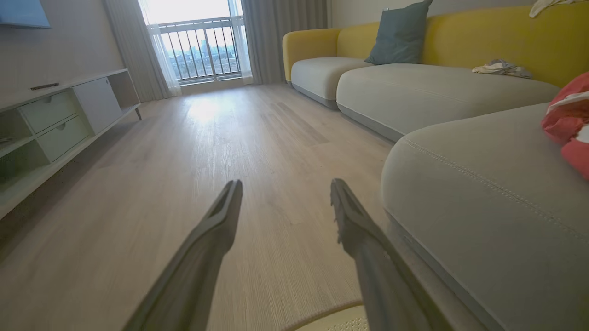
Which one is deeper in the image, the point at column 359, row 64 or the point at column 420, row 174? Format: JSON
=> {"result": "point at column 359, row 64"}
From this vantage point, how far off is the point at column 524, row 143? [centimeters] Round it. Format: JSON
=> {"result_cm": 43}
Give the depth of the point at column 500, row 317 relative to the camera. [centimeters] Round it. Format: JSON
=> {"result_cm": 37}
Find the distance between the point at column 92, row 60 and the point at column 500, row 317. [centimeters] Round it. Format: JSON
=> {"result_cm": 319}
What's the distance from my viewpoint to the point at column 92, row 60? [centimeters] Round it. Format: JSON
=> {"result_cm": 214}
how far the point at column 116, row 145 from the point at column 359, row 64
[centimeters] Round it. Format: JSON
=> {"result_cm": 200}
Of the point at column 116, row 145 and the point at column 523, row 172, which has the smaller depth? Format: JSON
=> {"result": "point at column 523, row 172"}
